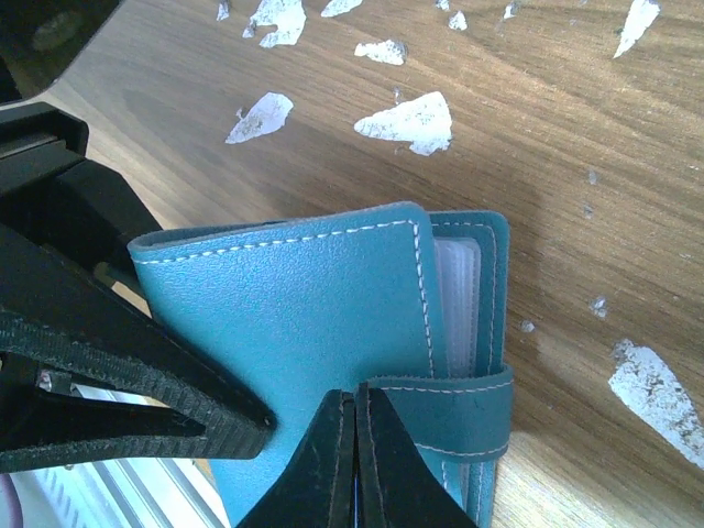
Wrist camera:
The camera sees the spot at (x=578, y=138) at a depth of 0.105 metres.
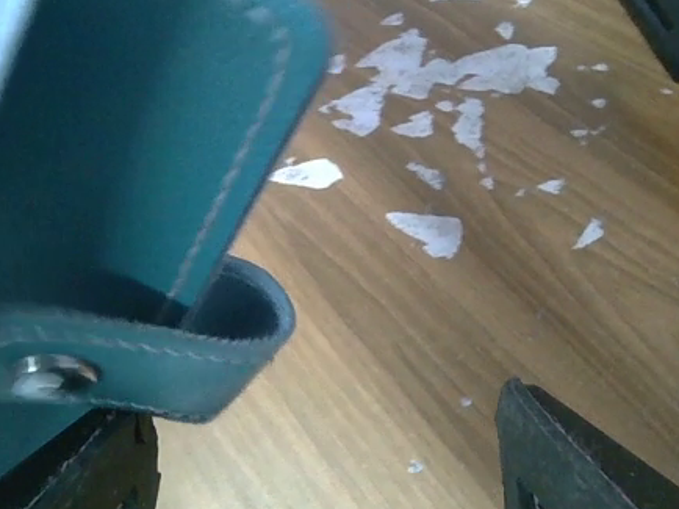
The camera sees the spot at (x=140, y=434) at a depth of 0.094 metres.
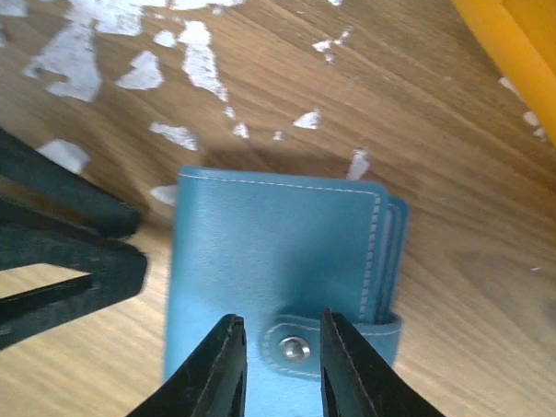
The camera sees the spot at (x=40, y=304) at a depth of 0.102 metres.
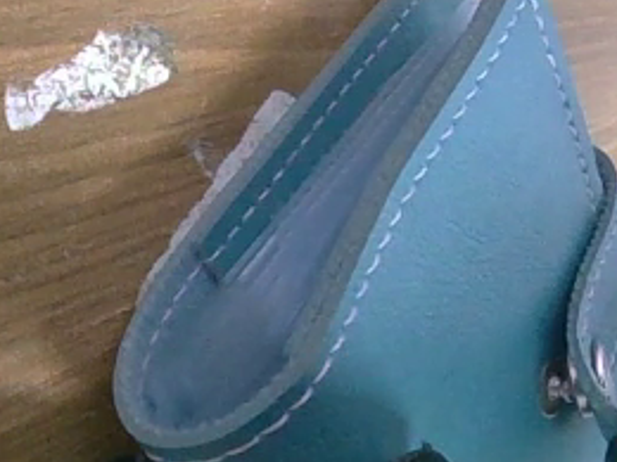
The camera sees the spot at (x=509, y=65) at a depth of 0.105 metres.
